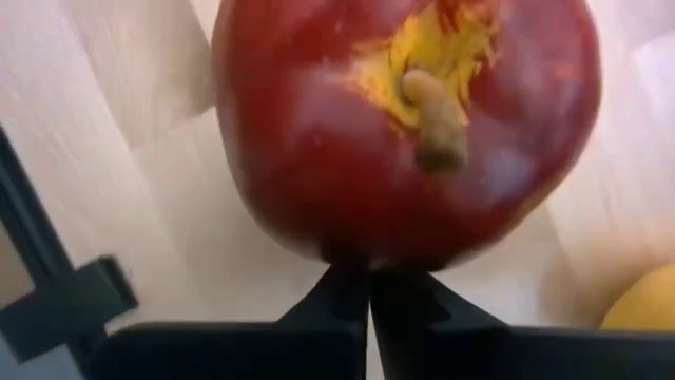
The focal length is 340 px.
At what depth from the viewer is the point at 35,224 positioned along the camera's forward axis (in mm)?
139

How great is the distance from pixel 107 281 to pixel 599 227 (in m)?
0.191

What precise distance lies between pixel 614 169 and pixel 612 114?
20 mm

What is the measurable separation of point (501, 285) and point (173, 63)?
153mm

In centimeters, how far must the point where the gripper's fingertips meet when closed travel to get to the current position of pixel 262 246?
4.9

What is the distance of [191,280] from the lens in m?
0.138

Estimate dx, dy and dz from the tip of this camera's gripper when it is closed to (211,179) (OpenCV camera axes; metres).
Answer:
(-0.061, -0.023, 0.025)

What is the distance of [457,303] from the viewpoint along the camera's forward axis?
0.214ft

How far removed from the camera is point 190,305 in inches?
5.46

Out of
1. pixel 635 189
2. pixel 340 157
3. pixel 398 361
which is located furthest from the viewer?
pixel 635 189

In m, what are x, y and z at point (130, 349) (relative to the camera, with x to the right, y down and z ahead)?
(-0.022, 0.016, 0.035)

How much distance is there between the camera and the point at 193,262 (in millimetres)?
137

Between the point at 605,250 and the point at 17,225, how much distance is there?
23.3cm

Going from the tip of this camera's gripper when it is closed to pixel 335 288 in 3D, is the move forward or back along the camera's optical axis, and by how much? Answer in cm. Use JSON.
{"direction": "back", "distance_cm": 3.9}

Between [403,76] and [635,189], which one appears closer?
[403,76]

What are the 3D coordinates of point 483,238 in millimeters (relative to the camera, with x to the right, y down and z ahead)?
(23, 7, 55)

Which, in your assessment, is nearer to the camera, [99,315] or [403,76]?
[403,76]

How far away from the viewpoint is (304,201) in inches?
2.07

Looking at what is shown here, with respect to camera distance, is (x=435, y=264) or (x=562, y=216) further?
(x=562, y=216)

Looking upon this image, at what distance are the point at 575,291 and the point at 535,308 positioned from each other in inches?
0.64

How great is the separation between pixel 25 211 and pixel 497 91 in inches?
6.99

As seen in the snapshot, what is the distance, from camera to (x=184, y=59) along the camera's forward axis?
0.430 feet

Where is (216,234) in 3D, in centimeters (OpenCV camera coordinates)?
(-4.9, 1.7, 13.6)

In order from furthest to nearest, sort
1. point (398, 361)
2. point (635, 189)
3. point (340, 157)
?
1. point (635, 189)
2. point (398, 361)
3. point (340, 157)

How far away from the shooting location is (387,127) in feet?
0.159

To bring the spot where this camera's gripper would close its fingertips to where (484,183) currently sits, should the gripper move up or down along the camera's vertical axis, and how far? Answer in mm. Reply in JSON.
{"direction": "up", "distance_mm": 20}

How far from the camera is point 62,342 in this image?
13.7 cm
